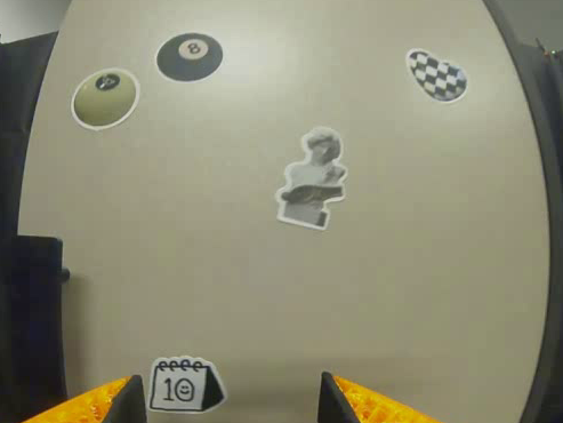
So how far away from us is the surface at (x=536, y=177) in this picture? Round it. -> 0.20 metres
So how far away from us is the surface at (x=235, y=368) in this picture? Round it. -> 0.17 metres
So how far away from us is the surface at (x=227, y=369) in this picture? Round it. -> 0.17 metres
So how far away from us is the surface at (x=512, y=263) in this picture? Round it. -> 0.19 metres
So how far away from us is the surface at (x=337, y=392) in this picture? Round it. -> 0.12 metres
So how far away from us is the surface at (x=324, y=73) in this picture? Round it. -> 0.21 metres
